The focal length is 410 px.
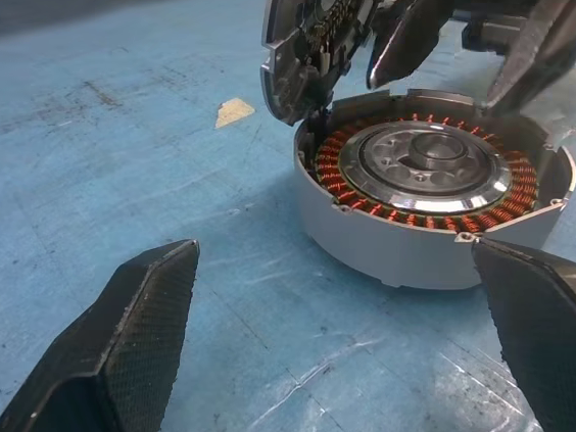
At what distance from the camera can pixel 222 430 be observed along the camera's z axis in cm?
10.2

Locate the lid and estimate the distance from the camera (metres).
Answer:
[312,26], 0.132 metres

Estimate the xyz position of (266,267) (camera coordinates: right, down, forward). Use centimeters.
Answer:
(-0.8, 1.9, 14.6)

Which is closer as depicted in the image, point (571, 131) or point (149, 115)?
point (571, 131)

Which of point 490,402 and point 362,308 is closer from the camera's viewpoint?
point 490,402

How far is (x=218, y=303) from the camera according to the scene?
134 mm

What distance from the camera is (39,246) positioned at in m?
0.158

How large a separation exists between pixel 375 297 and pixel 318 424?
0.046 meters

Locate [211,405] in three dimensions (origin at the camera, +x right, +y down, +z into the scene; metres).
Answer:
(-0.020, 0.051, 0.107)

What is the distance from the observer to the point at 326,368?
0.116 metres

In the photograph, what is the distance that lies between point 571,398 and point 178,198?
153mm

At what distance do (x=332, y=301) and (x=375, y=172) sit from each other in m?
0.047

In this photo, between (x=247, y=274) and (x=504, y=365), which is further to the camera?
(x=247, y=274)

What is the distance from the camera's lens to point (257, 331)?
126 millimetres

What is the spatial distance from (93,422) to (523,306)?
7.9 centimetres

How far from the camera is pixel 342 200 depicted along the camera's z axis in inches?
5.20

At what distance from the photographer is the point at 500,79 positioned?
128mm

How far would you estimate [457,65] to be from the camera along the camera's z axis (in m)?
0.278
